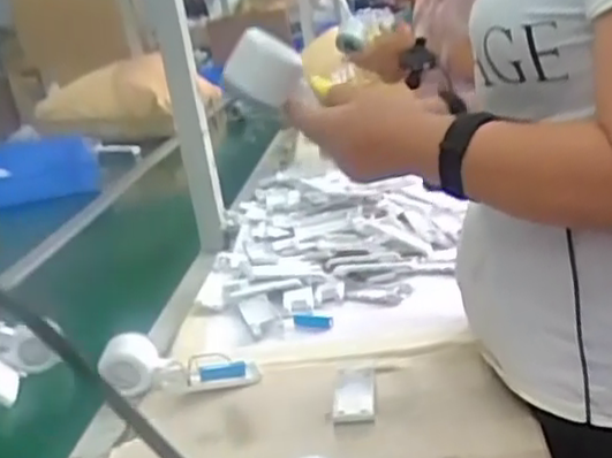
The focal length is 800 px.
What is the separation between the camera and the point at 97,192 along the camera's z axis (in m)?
2.021

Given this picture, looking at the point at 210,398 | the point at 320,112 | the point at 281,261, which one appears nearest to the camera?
the point at 320,112

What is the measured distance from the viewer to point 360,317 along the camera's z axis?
0.947 metres

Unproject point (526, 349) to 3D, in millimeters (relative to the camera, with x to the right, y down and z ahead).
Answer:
(189, 103, 672)

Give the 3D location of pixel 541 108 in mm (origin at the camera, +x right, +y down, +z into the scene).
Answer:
(189, -96, 643)

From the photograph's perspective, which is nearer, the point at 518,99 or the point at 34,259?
the point at 518,99

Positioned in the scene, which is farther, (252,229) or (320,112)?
(252,229)

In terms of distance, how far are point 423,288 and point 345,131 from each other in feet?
1.290

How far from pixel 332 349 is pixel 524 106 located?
0.360 meters

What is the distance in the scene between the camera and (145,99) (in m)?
2.381

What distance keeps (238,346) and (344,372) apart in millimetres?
170

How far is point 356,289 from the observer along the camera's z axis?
1002mm

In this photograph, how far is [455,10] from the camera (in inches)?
65.69

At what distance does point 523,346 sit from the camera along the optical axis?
0.672m

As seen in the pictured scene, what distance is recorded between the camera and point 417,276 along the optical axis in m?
1.021

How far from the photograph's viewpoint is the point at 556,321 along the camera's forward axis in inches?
25.61

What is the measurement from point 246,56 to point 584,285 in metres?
0.323

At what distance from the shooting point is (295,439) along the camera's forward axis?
0.726 meters

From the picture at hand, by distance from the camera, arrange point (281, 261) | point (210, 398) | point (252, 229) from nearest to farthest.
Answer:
point (210, 398)
point (281, 261)
point (252, 229)

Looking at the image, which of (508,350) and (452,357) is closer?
(508,350)

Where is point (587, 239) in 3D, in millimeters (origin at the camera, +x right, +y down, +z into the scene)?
(219, 9, 614)

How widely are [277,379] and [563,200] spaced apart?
394mm

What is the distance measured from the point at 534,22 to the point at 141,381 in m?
0.523
